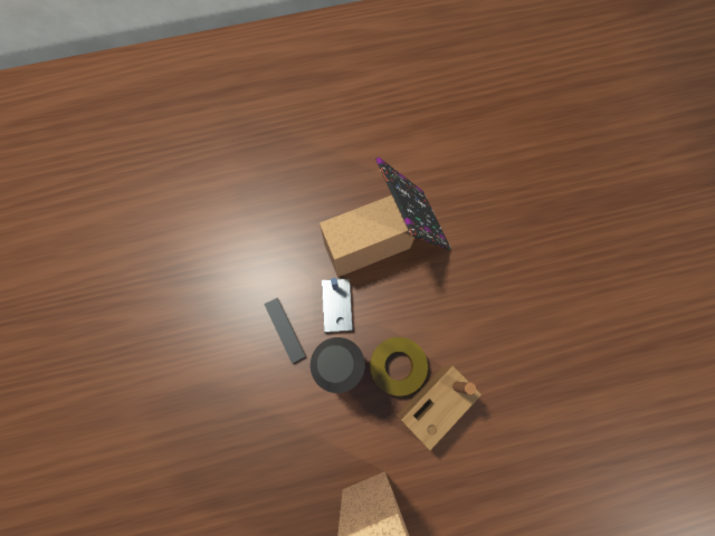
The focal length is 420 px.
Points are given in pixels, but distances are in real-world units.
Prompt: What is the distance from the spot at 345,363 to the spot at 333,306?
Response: around 15.7 centimetres

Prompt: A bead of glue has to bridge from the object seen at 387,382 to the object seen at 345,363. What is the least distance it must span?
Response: around 0.8 centimetres

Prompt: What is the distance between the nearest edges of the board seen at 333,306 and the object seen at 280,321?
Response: around 3.2 centimetres

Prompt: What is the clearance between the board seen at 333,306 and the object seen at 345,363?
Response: around 1.4 centimetres

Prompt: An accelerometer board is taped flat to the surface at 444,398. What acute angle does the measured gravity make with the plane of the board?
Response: around 90 deg

